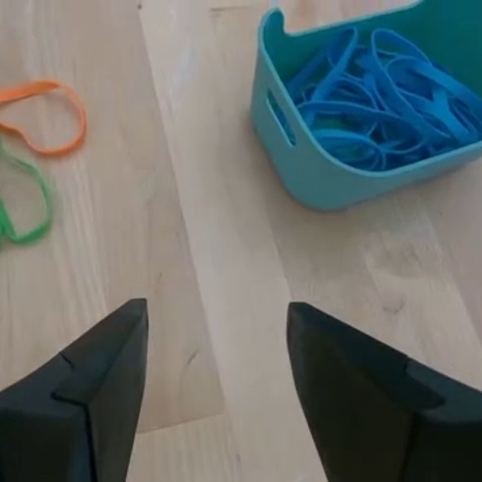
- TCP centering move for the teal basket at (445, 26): 5.8 inches to the right / 3.4 inches up.
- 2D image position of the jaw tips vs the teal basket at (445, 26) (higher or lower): Lower.
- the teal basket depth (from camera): 10.2 inches.
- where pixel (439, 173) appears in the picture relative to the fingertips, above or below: Above.
